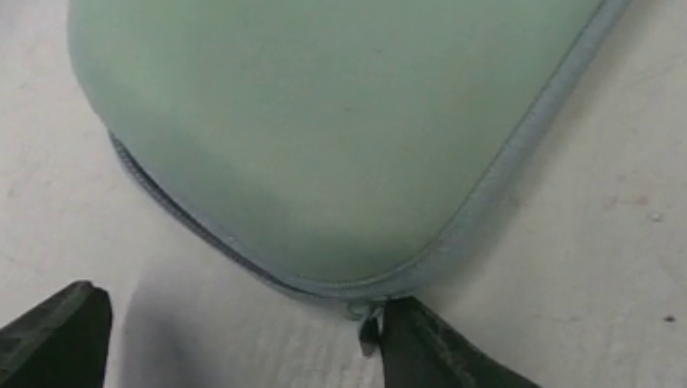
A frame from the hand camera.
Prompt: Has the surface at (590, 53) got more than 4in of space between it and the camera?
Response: yes

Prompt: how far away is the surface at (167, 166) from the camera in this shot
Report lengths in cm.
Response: Roughly 12.0cm from the viewpoint.

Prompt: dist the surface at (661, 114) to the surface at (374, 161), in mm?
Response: They're about 71mm apart.

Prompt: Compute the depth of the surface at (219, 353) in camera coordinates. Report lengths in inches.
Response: Estimated at 6.2in.

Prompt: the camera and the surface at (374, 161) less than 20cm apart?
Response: yes

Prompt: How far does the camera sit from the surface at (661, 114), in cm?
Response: Somewhere near 15.9cm.

